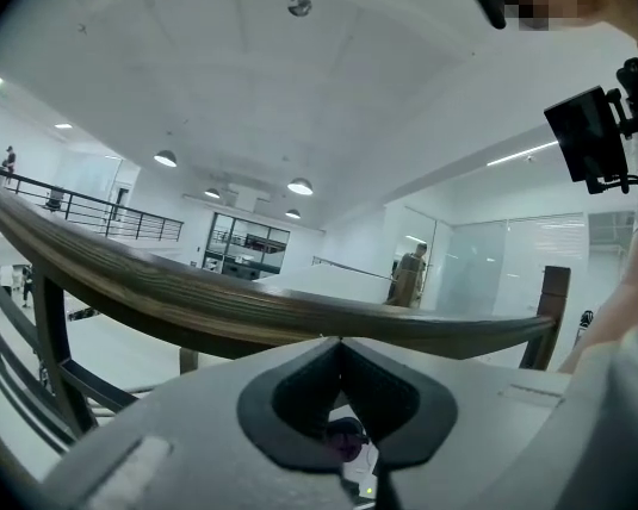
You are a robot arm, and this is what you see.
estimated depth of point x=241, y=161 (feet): 16
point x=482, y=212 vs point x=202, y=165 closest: point x=482, y=212
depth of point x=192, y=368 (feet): 4
